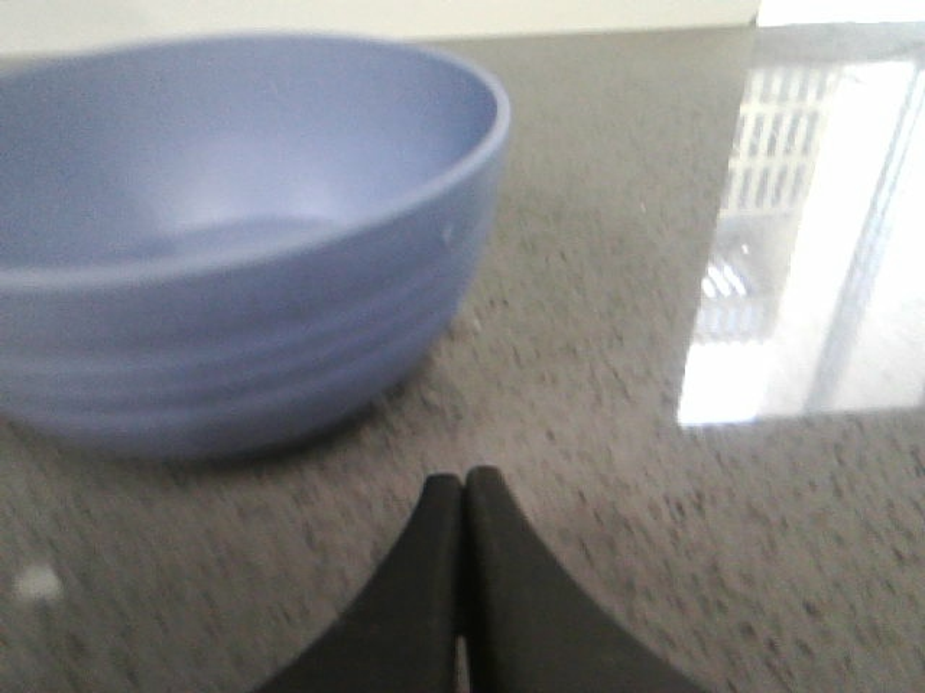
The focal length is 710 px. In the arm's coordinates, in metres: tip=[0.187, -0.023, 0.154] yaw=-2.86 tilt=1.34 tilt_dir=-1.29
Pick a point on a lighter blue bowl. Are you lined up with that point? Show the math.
Lighter blue bowl: at (249, 220)
Where the gripper would land, going straight down: (481, 654)
Error right in the image ≈ -0.074 m
Error up in the image ≈ 0.148 m
Image right, in the arm's axes = (cos(yaw), sin(yaw)) = (cos(-2.86), sin(-2.86)) = (-0.961, -0.278)
Image up, in the arm's axes = (-sin(yaw), cos(yaw)) = (0.278, -0.961)
Move = error right × image right + error up × image up = -0.074 × (-0.961, -0.278) + 0.148 × (0.278, -0.961) = (0.112, -0.122) m
Goal = tip + move = (0.187, -0.023) + (0.112, -0.122) = (0.299, -0.145) m
Distance to move = √(0.112² + (-0.122)²) = 0.166 m
Lined up (within 0.02 m)? 0.166 ≥ 0.02, so no
